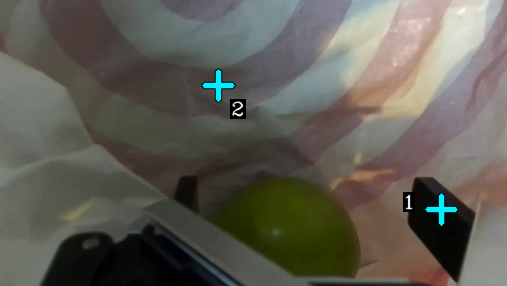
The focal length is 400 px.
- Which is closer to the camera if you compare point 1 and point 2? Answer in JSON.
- {"result": "point 1"}
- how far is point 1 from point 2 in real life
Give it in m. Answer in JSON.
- {"result_m": 0.101}
